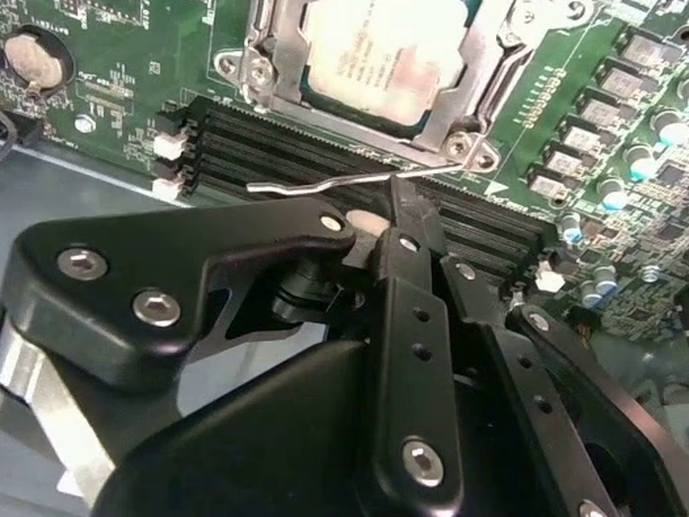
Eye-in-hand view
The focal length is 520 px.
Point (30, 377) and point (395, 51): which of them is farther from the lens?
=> Looks like point (395, 51).
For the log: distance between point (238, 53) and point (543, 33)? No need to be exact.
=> Best guess: 10 cm.
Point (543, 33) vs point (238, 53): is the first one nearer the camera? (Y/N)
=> Y
